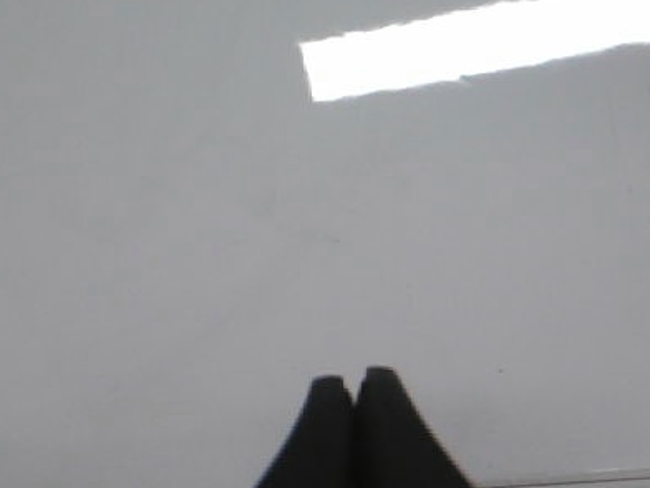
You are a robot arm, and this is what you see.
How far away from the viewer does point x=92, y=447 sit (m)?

0.303

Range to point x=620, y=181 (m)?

0.280

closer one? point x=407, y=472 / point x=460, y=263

point x=407, y=472

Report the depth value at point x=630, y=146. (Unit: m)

0.282

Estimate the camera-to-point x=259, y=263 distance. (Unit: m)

0.302

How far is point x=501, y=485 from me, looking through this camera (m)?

0.272

